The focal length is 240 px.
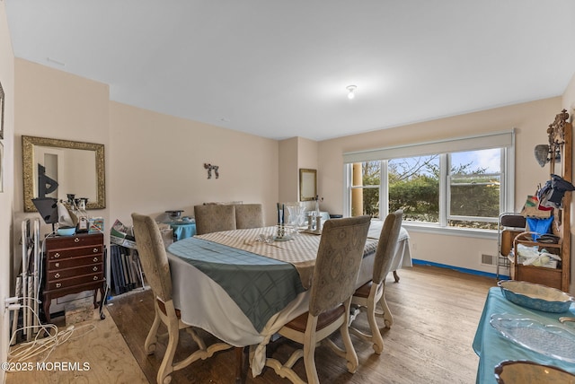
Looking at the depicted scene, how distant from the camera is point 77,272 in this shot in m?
2.29

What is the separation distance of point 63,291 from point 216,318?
180cm

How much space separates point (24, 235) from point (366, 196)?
194 inches

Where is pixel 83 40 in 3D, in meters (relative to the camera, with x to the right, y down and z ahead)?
(-1.68, -1.25, 1.99)

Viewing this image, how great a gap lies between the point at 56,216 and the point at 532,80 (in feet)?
16.6

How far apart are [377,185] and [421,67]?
9.15ft

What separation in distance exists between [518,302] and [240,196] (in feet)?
14.1

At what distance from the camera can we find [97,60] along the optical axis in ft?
7.48

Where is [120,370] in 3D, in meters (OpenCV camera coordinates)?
(-1.18, 1.26, 1.70)

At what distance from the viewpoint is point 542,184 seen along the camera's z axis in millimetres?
3168

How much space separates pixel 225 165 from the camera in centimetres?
461

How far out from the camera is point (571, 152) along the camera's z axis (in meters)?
2.38

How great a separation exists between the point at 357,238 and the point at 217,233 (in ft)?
5.08

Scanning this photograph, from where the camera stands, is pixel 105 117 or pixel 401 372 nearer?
pixel 401 372

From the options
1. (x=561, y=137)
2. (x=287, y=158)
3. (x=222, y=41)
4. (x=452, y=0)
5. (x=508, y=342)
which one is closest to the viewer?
(x=508, y=342)

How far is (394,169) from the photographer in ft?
15.3

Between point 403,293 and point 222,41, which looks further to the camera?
point 403,293

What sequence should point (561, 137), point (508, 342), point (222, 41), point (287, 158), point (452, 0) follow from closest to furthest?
point (508, 342), point (452, 0), point (222, 41), point (561, 137), point (287, 158)

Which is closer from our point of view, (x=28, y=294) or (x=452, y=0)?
(x=452, y=0)

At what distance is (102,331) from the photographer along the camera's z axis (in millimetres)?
2172

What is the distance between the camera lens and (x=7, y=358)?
180 centimetres

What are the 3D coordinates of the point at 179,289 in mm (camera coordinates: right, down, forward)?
(-711, 640, 1587)

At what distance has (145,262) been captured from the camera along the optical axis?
1.67 meters
